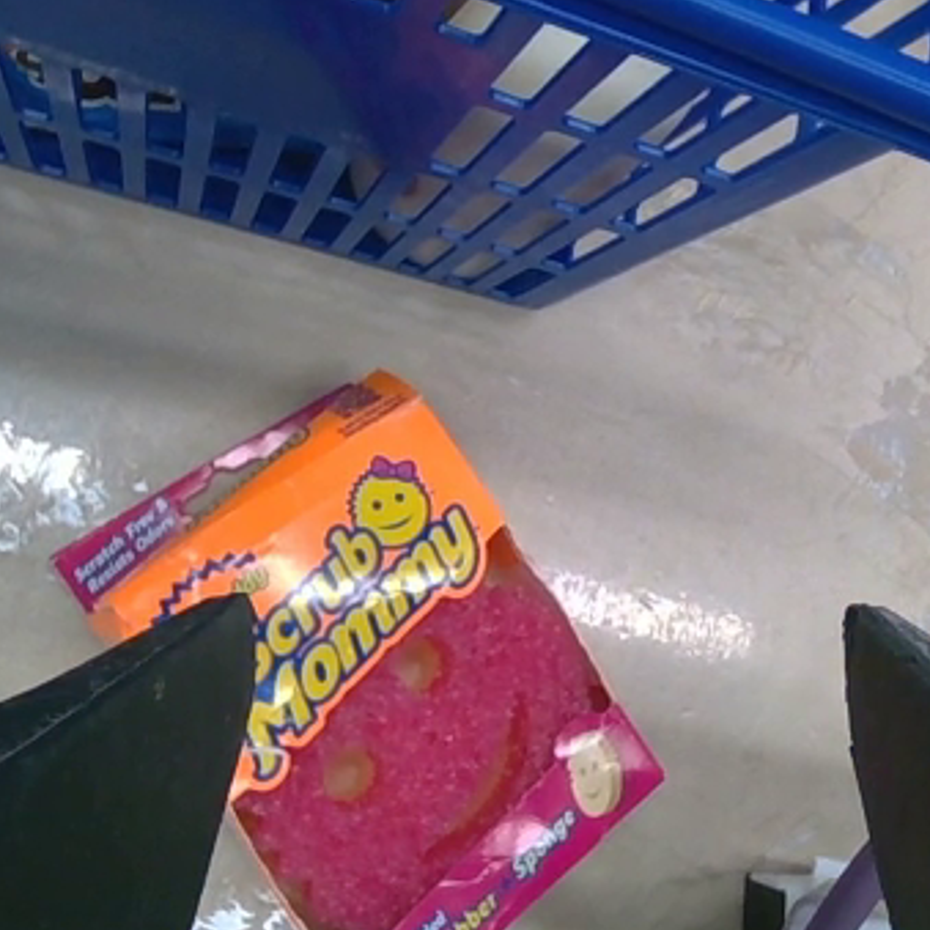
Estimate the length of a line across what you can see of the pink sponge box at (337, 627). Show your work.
Real size ≈ 15.4 cm
Edges: (220, 456), (528, 903)
Apparent size = √((528 − 220)² + (903 − 456)²) = 543 px
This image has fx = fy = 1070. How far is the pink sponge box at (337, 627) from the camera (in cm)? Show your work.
Distance from the camera = focal length × real size / apparent size = 1070 × 15.4 / 543 = 30.3 cm
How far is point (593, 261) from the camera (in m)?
0.300
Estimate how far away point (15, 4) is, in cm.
21.0
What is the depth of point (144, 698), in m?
0.111
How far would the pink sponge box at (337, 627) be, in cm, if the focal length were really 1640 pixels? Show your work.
Distance from the camera = focal length × real size / apparent size = 1640 × 15.4 / 543 = 46.5 cm
